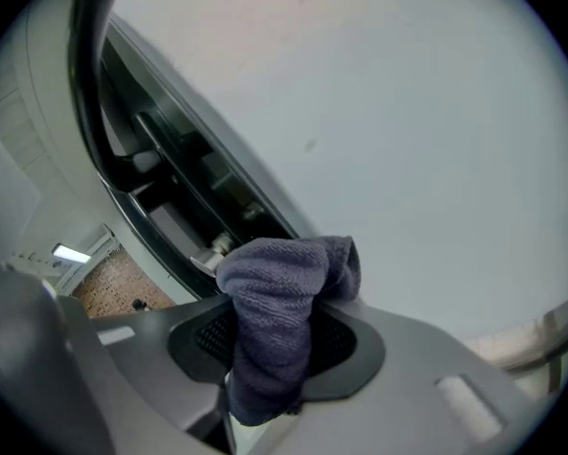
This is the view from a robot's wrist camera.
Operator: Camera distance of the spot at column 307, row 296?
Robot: About 7.2 cm.
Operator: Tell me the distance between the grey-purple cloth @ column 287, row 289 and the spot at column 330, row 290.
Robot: About 3.3 cm.
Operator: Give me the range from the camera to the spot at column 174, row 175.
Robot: About 8.6 cm.
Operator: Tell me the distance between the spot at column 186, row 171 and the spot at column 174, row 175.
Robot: About 1.3 cm.
